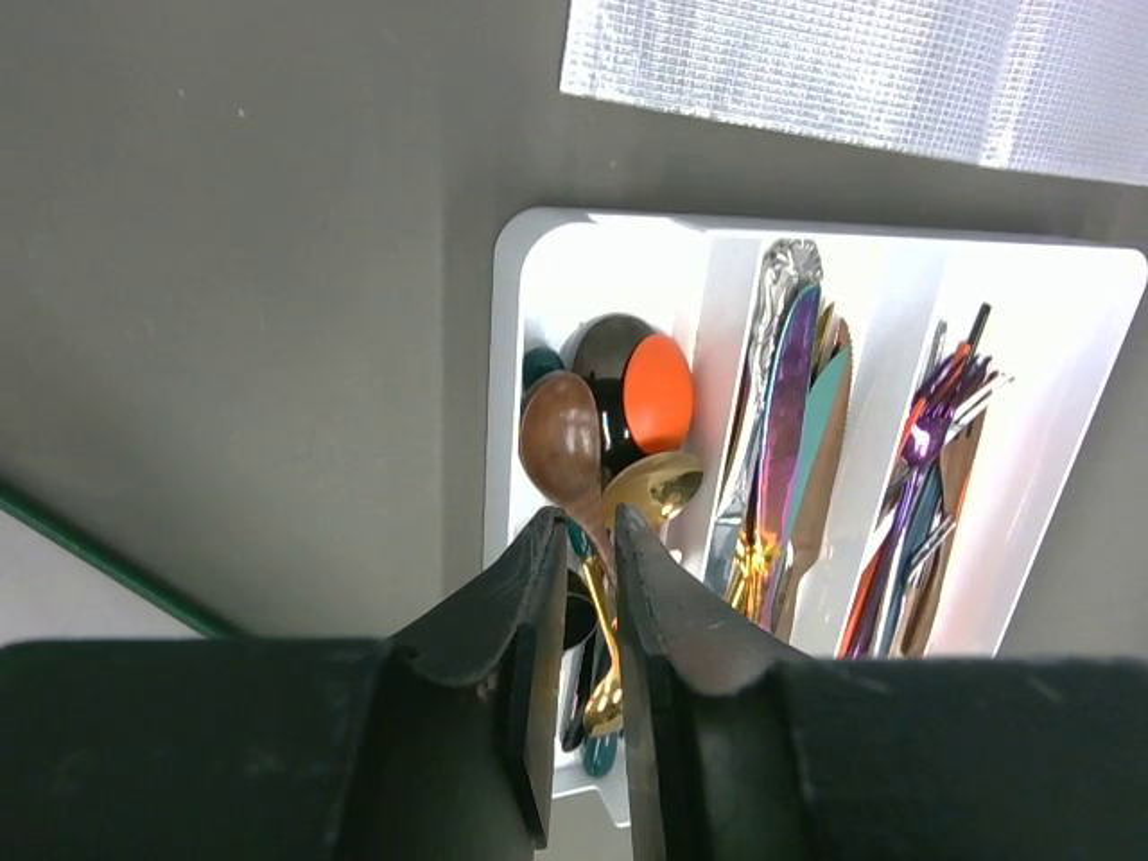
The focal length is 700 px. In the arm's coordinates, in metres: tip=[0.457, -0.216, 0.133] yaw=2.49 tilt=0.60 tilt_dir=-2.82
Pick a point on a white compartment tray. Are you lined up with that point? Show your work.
White compartment tray: at (571, 268)
Where the gripper would land if lowered straight down: (492, 396)
Error right in the image ≈ 0.034 m
Error up in the image ≈ 0.037 m
Image right, in the arm's axes = (cos(yaw), sin(yaw)) = (cos(2.49), sin(2.49)) = (-0.795, 0.606)
Image up, in the arm's axes = (-sin(yaw), cos(yaw)) = (-0.606, -0.795)
Move = error right × image right + error up × image up = 0.034 × (-0.795, 0.606) + 0.037 × (-0.606, -0.795) = (-0.049, -0.009) m
Target = tip + move = (0.457, -0.216) + (-0.049, -0.009) = (0.408, -0.225) m
Distance to move = √((-0.049)² + (-0.009)²) = 0.050 m
Lined up (within 0.02 m)? 0.050 ≥ 0.02, so no
